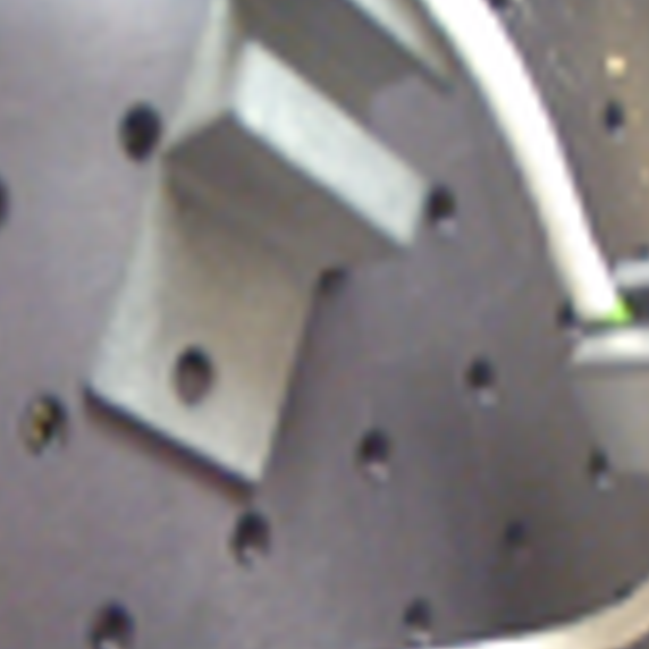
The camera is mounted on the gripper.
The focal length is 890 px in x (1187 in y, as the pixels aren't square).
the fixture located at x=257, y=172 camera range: 4.4 inches
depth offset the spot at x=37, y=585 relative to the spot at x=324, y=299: -0.9 inches
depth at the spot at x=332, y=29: 4.8 inches
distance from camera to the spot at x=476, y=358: 6.1 inches
